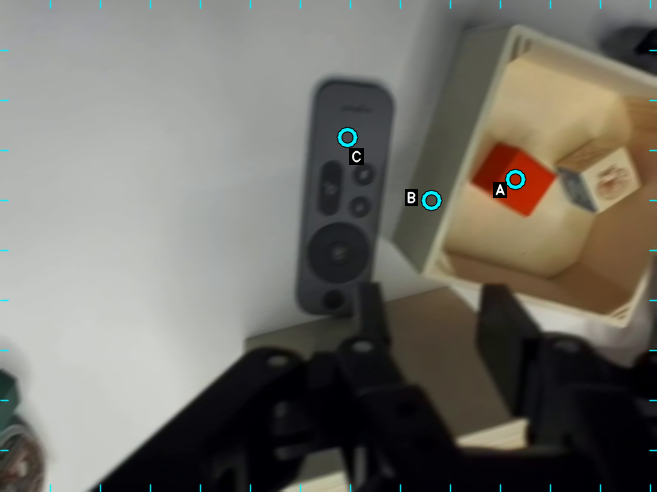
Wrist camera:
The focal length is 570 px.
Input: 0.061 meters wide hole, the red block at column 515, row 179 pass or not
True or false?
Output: True.
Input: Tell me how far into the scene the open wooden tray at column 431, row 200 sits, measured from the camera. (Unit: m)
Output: 0.316
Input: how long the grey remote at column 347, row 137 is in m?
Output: 0.143
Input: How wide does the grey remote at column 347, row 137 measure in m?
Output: 0.048
